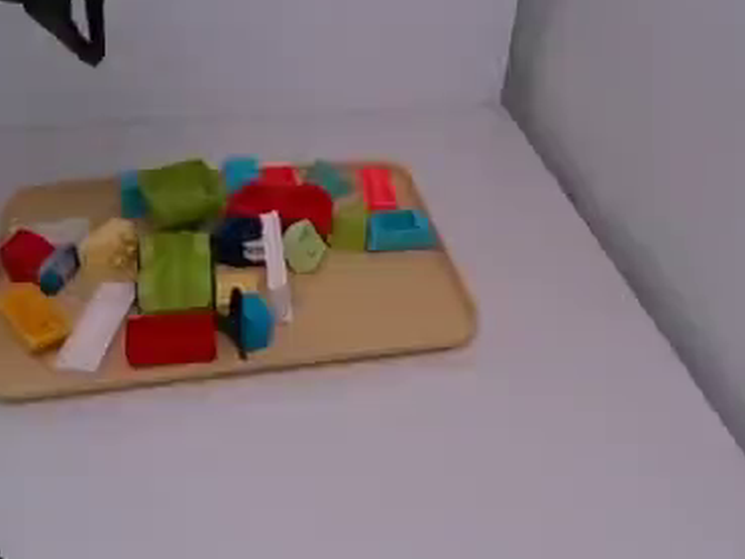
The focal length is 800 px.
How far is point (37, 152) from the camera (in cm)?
79.4
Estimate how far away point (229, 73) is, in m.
0.850
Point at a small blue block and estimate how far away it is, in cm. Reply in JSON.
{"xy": [400, 231], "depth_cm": 69.9}
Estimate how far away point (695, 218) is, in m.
0.636
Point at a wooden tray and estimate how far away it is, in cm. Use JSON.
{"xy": [372, 303], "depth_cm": 65.1}
